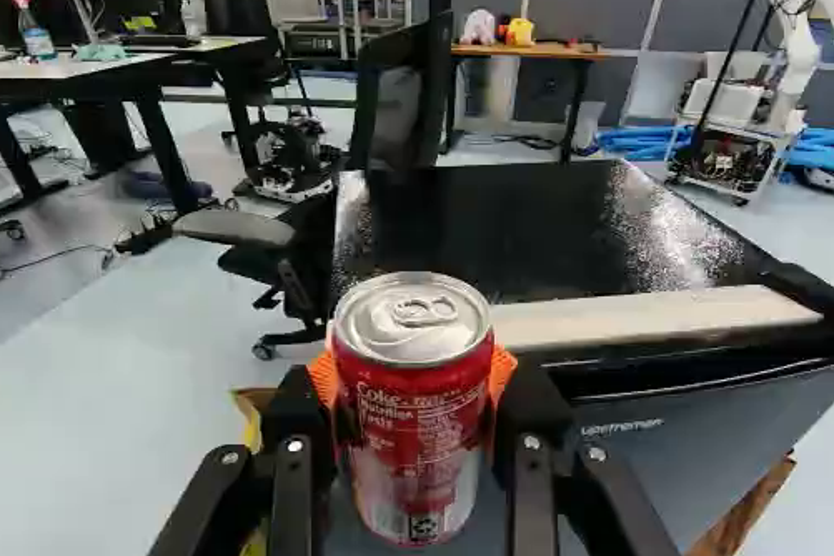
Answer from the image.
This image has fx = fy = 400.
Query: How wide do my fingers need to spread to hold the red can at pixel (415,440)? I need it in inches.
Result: 1.9 inches
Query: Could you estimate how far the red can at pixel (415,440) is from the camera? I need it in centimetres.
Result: 14.0 centimetres
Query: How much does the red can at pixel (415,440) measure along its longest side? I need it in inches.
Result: 4.6 inches
